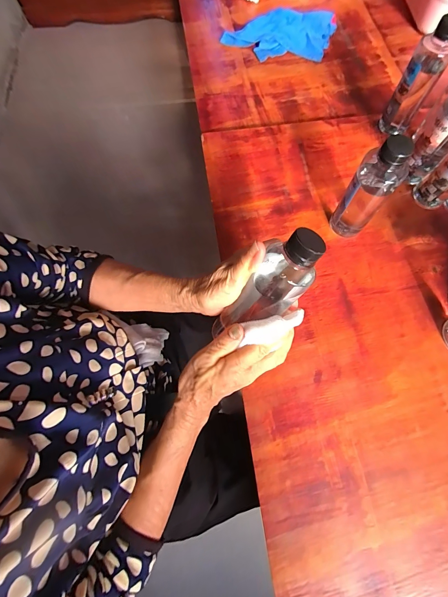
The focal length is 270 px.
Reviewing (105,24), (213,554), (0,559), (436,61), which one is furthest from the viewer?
(105,24)

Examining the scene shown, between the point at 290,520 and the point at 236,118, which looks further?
the point at 236,118

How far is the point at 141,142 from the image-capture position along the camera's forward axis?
1.094m

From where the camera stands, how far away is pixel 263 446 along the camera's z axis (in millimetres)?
367

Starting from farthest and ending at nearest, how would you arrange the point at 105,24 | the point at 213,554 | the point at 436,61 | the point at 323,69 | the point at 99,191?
the point at 105,24 → the point at 213,554 → the point at 99,191 → the point at 323,69 → the point at 436,61

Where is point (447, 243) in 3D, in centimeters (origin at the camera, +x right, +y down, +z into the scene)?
(37.5, -9.4, 40.2)

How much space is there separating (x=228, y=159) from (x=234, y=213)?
0.377ft

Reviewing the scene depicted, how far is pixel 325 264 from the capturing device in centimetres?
41.0

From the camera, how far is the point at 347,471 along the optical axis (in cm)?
35.0

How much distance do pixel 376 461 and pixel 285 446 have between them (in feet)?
0.384

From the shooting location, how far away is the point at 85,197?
3.512 feet

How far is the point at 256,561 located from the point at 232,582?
4.18 inches

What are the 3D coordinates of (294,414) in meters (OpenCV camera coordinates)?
(0.097, 0.149, 0.371)

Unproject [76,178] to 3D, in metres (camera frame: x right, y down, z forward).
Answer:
(-0.564, -0.482, 1.089)

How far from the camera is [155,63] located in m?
1.490

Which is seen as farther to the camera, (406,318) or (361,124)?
(361,124)

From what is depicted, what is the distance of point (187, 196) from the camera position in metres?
1.044

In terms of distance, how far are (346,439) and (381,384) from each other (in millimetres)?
86

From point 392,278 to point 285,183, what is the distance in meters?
0.238

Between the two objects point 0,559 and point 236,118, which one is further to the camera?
point 236,118

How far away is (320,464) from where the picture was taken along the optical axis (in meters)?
0.356

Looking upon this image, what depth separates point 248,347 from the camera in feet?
0.926

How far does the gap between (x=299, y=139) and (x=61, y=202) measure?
967 mm
